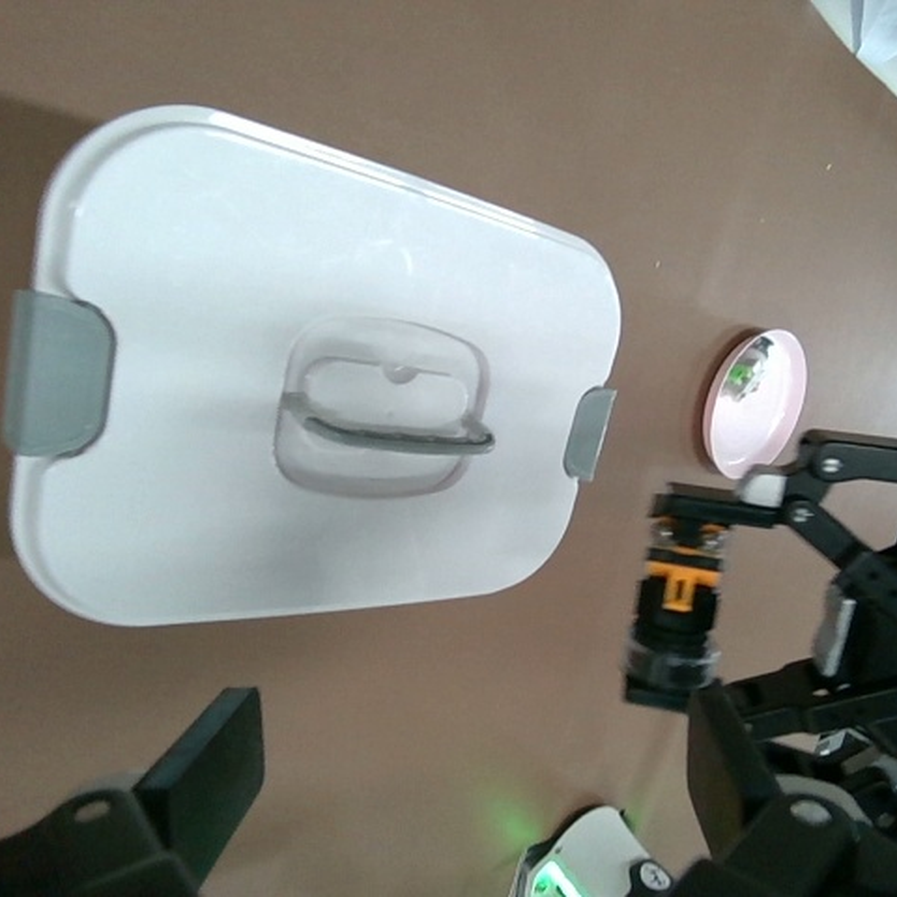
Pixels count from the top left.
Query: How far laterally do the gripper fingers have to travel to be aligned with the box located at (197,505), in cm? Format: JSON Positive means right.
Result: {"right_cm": -14.2}
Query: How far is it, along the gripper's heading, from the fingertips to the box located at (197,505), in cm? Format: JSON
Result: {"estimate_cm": 17.8}
